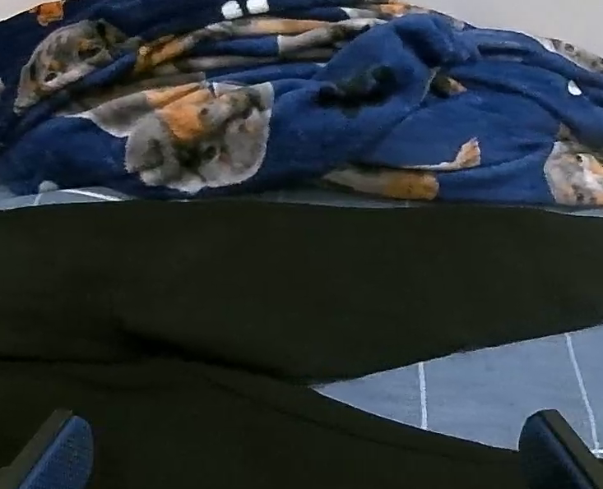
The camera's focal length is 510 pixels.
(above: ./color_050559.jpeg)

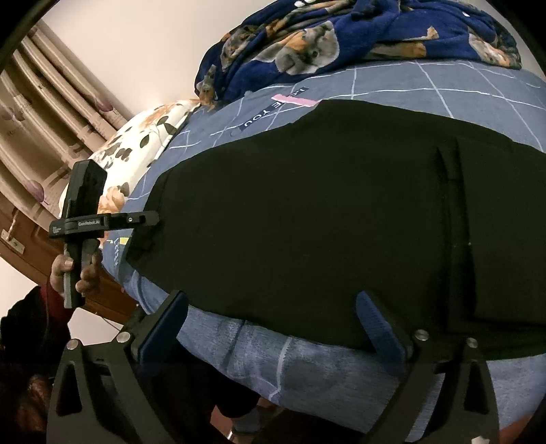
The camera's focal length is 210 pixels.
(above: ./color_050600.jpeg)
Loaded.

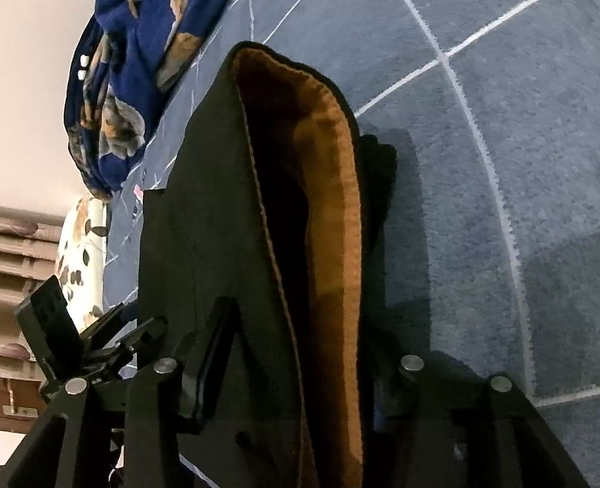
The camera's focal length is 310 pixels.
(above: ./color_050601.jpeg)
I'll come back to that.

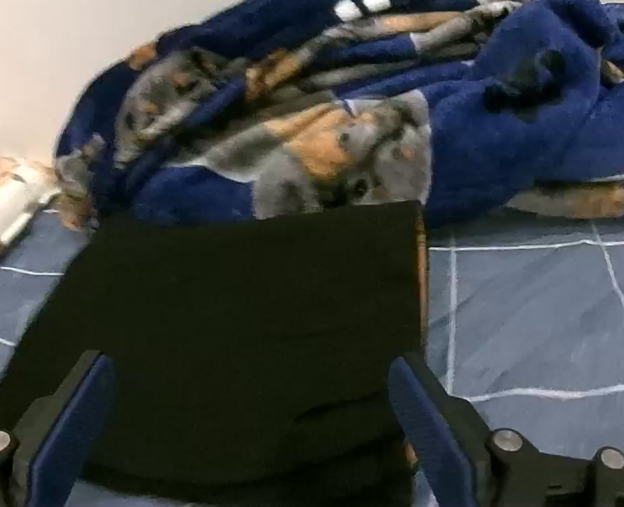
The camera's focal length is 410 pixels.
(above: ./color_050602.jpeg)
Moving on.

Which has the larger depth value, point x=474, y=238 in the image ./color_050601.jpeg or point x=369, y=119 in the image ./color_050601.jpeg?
point x=369, y=119 in the image ./color_050601.jpeg
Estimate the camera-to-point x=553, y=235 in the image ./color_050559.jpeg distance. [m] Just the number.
0.450
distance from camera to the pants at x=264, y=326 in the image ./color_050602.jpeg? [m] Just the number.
0.248
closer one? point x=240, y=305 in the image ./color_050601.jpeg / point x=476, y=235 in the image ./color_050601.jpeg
point x=476, y=235 in the image ./color_050601.jpeg
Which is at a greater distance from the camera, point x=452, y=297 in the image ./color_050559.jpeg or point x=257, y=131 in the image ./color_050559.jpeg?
point x=257, y=131 in the image ./color_050559.jpeg
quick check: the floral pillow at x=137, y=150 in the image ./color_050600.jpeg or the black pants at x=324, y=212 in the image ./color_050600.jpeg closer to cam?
black pants
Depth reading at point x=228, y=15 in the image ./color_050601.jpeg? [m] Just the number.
0.277
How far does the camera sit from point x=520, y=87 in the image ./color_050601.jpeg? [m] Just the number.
0.072
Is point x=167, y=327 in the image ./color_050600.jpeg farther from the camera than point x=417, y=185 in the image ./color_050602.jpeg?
No
